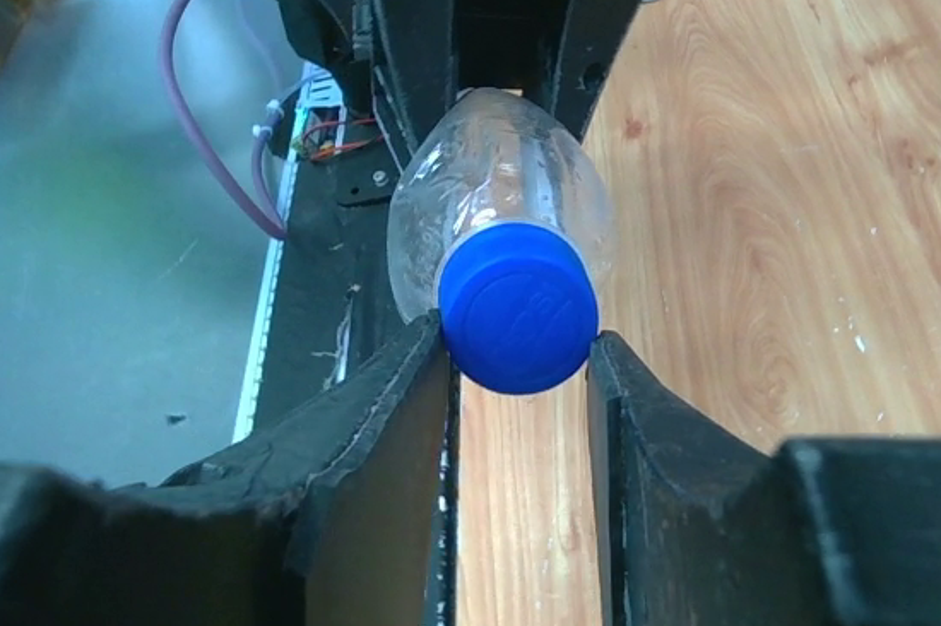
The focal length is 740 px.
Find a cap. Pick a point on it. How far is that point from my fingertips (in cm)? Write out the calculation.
Where the fingertips would meet: at (517, 339), depth ~ 14.9 cm
Cap: at (515, 289), depth ~ 13.2 cm
Forward = object depth - fingertip depth = 13.2 - 14.9 = -1.7 cm
Right of the fingertips ~ 0.0 cm
Down from the fingertips ~ -1.1 cm
Distance = sqrt(forward**2 + right**2 + down**2) = sqrt((-1.7)**2 + 0.0**2 + (-1.1)**2) = 2.0 cm
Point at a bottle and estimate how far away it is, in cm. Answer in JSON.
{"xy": [476, 168], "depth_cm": 17.6}
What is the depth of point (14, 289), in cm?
53.0
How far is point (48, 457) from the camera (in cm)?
44.1
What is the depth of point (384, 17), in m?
0.189
